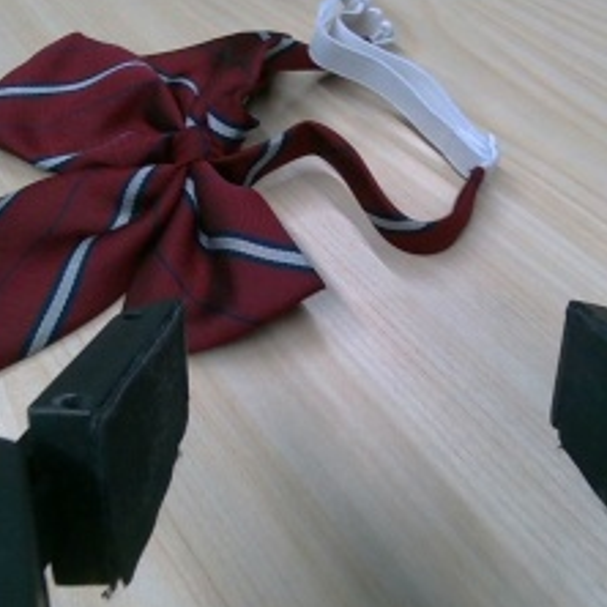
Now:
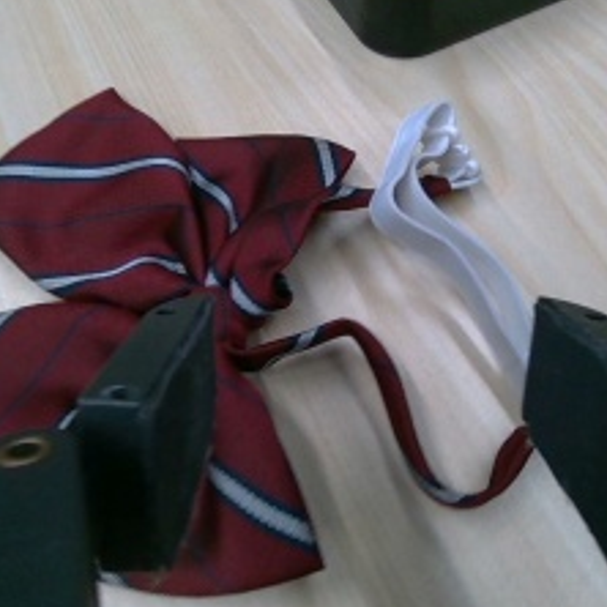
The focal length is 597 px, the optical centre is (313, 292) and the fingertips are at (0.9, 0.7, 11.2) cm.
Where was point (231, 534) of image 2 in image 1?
[243, 277]
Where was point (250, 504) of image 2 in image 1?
[254, 250]
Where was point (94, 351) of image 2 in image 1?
[96, 200]
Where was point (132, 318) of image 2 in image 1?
[126, 173]
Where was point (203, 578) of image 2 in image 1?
[224, 321]
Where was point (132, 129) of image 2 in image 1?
[101, 53]
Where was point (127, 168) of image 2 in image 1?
[102, 75]
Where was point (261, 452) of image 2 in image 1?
[255, 216]
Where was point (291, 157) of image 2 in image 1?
[238, 46]
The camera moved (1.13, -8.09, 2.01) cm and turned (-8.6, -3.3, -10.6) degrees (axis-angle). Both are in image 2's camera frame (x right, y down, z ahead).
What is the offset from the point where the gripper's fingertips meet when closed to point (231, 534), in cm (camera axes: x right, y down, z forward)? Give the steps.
Match in image 1: (243, 277)
Lens distortion: small
With the camera's turn undone = (243, 277) rotated by (8.6, 3.3, 10.6) degrees = (289, 177)
Parallax in y = 177 - 534 = -357 px
Pixels from centre = 177 - 292 = -115 px
Depth = (focal length × move down - pixels from centre × move ahead) / parallax = (597 × (-8.09) - (-115) × 2.01) / (-357) = (-4829.73 - (-231.15)) / (-357) = -4598.58 / (-357) = 12.9 cm
Right of the camera = (x - centre x) × depth / focal length = (231 - 313) × 12.9 / 597 = -1.8 cm
Down from the camera = (y - centre y) × depth / focal length = (534 - 292) × 12.9 / 597 = 5.2 cm
Offset = (right, down, depth) - fingertips = (-1.8, 5.2, 12.9) - (0.9, 0.7, 11.2) = (-2.7, 4.5, 1.7) cm
Is that point where the fingertips would close? no
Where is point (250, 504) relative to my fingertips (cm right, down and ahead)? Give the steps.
Match in image 1: (254, 250)
Lens distortion: small
With the camera's turn undone = (254, 250) rotated by (8.6, 3.3, 10.6) degrees = (305, 152)
Parallax in y = 152 - 504 = -352 px
Pixels from centre = 152 - 292 = -140 px
Depth = (focal length × move down - pixels from centre × move ahead) / parallax = (597 × (-8.09) - (-140) × 2.01) / (-352) = (-4829.73 - (-281.4)) / (-352) = -4548.33 / (-352) = 12.9 cm
Right of the camera = (x - centre x) × depth / focal length = (250 - 313) × 12.9 / 597 = -1.4 cm
Down from the camera = (y - centre y) × depth / focal length = (504 - 292) × 12.9 / 597 = 4.6 cm
Offset = (right, down, depth) - fingertips = (-1.4, 4.6, 12.9) - (0.9, 0.7, 11.2) = (-2.3, 3.9, 1.7) cm
Is that point where the fingertips would close? no
